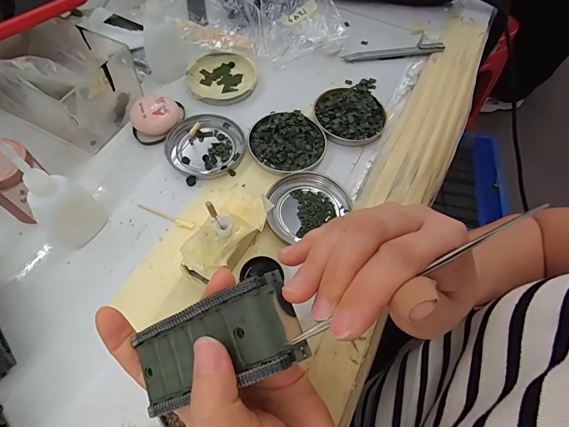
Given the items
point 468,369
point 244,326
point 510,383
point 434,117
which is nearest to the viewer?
point 244,326

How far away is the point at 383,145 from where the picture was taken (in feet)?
1.20

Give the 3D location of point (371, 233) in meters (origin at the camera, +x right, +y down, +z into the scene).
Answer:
(0.039, 0.009, 0.157)

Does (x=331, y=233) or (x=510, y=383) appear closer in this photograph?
(x=331, y=233)

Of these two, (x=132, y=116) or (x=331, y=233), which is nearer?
(x=331, y=233)

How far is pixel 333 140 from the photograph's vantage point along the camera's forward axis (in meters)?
0.36

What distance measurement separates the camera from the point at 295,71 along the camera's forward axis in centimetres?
41.9

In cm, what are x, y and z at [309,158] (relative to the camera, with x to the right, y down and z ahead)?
(2.5, -5.6, 34.6)

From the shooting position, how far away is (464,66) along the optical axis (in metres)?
0.44

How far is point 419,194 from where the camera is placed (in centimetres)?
34.1

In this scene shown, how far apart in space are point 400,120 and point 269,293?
0.928ft

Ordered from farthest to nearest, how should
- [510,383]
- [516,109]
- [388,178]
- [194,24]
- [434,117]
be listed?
[516,109], [194,24], [434,117], [388,178], [510,383]

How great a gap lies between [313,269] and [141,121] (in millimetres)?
264

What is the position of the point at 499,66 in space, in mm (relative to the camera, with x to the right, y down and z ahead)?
(666, -458, 1096)

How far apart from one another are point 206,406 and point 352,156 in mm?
279

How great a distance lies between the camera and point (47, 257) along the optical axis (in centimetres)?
28.4

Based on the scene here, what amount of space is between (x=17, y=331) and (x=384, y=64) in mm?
470

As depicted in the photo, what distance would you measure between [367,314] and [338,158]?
23.6 centimetres

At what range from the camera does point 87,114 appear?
31.3 cm

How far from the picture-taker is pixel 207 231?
269mm

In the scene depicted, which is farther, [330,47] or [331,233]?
[330,47]

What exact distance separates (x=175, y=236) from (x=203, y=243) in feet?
0.16

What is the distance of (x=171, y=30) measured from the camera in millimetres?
361
